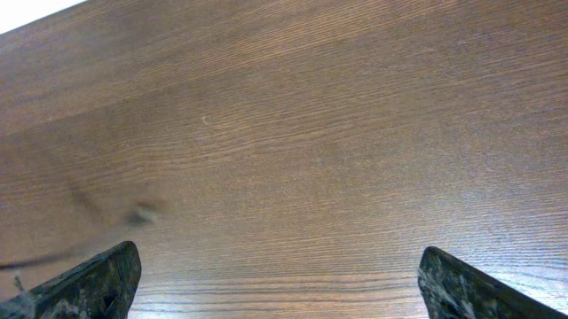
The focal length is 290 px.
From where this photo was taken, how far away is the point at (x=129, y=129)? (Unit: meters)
0.365 m.
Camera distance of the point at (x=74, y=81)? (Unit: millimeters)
388 mm.
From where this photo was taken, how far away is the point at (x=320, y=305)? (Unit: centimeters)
30.3 cm.
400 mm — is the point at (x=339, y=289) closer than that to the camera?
Yes.
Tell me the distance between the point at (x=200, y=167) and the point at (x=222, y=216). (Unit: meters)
0.063 m.
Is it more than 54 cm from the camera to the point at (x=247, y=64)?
No.
